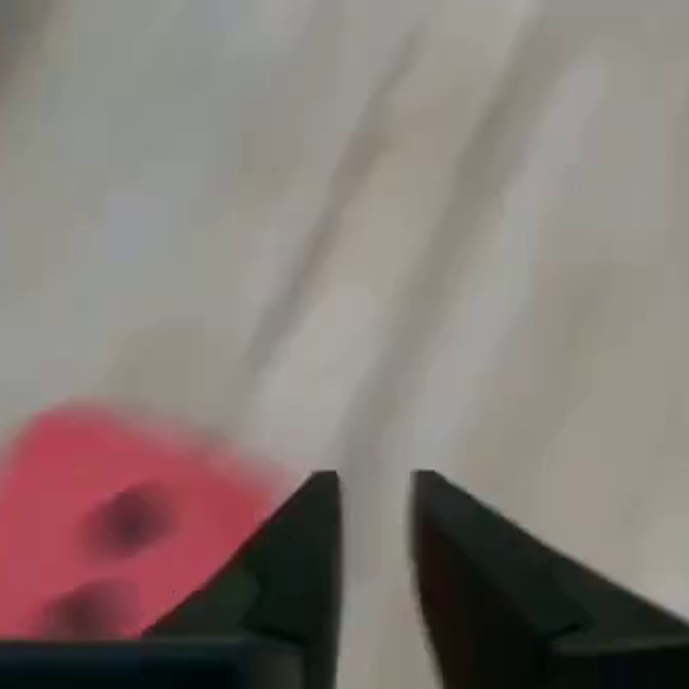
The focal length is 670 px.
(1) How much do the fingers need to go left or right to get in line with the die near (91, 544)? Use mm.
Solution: Left: 92 millimetres
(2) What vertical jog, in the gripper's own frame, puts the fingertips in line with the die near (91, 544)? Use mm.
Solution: Down: 88 millimetres
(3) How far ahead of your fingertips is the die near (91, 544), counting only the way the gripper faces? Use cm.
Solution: Roughly 11.4 centimetres
